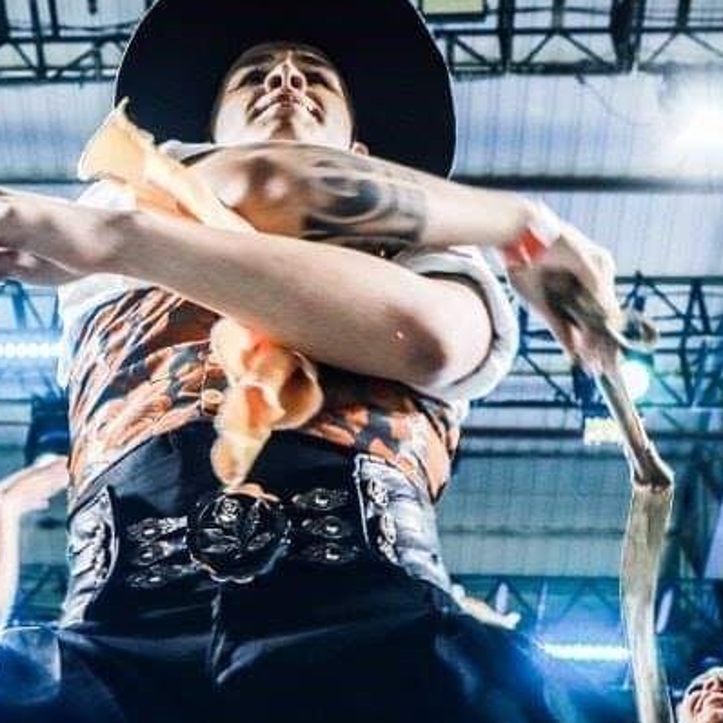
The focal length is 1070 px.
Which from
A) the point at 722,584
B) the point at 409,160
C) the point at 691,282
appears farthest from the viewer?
the point at 722,584

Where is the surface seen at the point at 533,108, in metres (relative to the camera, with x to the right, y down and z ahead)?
(1.37, -2.02, 9.04)

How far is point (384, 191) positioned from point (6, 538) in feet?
4.35

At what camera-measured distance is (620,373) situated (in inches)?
45.5

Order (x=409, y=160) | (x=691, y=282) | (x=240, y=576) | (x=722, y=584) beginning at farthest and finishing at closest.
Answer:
(x=722, y=584)
(x=691, y=282)
(x=409, y=160)
(x=240, y=576)

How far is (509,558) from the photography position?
37.3 ft

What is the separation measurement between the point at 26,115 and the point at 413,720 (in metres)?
8.92

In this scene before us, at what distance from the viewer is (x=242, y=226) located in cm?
106

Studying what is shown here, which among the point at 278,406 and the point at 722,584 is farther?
the point at 722,584

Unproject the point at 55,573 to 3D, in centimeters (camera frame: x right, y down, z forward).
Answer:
(-316, 218, 1076)

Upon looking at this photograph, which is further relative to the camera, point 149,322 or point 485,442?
point 485,442

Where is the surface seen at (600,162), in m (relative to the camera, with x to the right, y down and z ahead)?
(1.96, -1.62, 9.24)

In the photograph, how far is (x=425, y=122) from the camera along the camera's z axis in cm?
173

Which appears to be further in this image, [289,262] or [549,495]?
[549,495]

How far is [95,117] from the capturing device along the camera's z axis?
911 centimetres

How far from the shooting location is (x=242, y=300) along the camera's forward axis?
97 cm

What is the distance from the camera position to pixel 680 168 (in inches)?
360

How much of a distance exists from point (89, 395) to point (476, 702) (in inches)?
22.6

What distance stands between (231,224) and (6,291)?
27.8ft

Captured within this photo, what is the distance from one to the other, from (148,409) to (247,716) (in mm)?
365

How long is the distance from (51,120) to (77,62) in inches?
61.0

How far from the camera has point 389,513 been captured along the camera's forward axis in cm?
101

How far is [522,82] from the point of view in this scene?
8.92 metres
